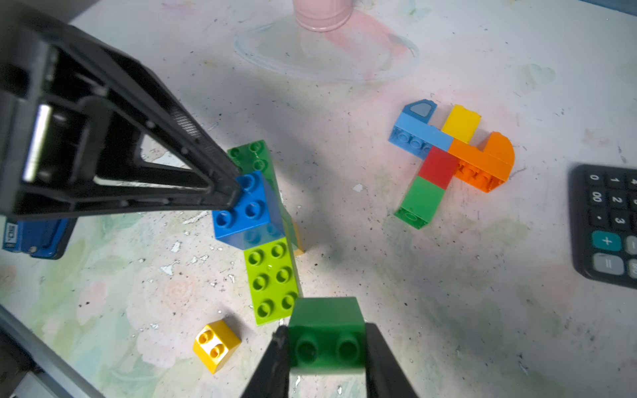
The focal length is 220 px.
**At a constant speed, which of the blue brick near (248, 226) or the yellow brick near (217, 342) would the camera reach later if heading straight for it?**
the yellow brick

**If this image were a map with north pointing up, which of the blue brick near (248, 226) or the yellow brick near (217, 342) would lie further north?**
the blue brick

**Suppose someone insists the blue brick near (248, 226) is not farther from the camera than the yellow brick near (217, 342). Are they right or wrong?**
right

